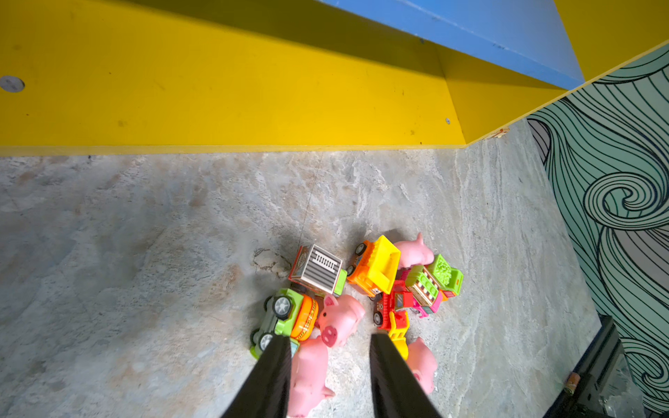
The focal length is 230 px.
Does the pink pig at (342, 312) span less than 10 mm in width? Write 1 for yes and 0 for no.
0

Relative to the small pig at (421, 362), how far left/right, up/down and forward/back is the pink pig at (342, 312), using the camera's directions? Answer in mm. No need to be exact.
73 mm left; 55 mm up; 32 mm back

